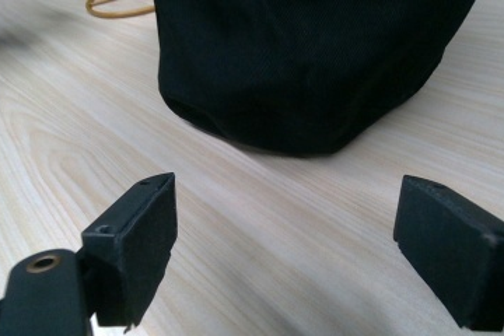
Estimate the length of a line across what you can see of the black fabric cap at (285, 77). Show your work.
Real size ≈ 15.7 cm
Edges: (158, 77), (427, 77)
Apparent size = 427 - 158 = 269 px
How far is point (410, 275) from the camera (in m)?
0.123
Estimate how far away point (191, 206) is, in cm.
16.2
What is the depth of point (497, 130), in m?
0.162
